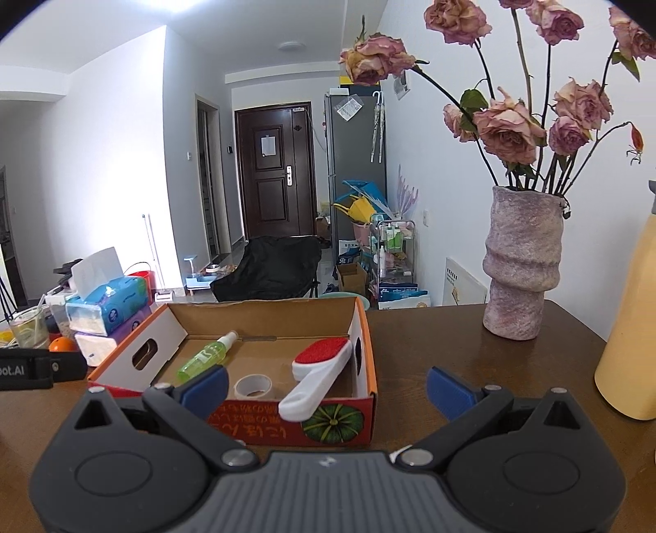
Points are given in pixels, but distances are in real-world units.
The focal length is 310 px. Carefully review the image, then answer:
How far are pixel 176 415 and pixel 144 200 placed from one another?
2.935 meters

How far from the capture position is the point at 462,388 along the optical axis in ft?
0.330

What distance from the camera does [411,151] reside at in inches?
72.40

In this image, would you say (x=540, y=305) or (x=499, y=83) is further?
(x=499, y=83)

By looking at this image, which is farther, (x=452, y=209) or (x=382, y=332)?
(x=452, y=209)

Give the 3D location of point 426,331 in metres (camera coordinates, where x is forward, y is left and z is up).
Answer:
(0.489, -0.160, -0.059)

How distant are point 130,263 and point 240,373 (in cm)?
284.4

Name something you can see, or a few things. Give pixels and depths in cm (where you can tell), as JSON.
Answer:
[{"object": "open cardboard box", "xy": [364, 348], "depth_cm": 33.2}, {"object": "yellow bottle", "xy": [631, 328]}, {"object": "green spray bottle", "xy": [204, 358], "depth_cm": 38.1}]

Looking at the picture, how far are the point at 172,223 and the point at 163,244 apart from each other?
218mm

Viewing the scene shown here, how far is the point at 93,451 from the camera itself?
0.149ft

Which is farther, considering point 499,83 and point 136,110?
point 136,110

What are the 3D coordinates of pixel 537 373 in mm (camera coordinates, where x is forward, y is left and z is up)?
(352, -295, -110)

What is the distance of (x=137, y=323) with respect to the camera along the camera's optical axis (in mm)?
459

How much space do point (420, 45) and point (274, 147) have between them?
329.2 cm

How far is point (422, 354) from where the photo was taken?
430 millimetres

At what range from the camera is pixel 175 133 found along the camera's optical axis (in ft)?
7.716

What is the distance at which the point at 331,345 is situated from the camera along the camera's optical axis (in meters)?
0.372

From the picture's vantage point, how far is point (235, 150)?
4.134m
